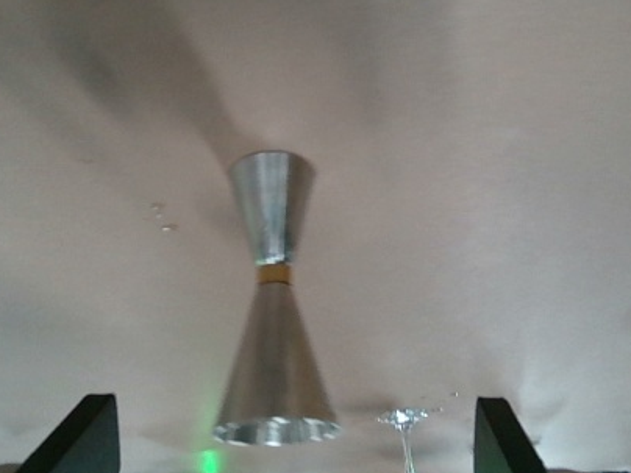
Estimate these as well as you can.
Q: How far forward of the tool tip is the jigger at (270, 306), along the tool axis? Give it in m. Write 'n/a' for anything that's not in the picture.
A: 0.084 m
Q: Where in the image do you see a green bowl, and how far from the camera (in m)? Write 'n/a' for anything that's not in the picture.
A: n/a
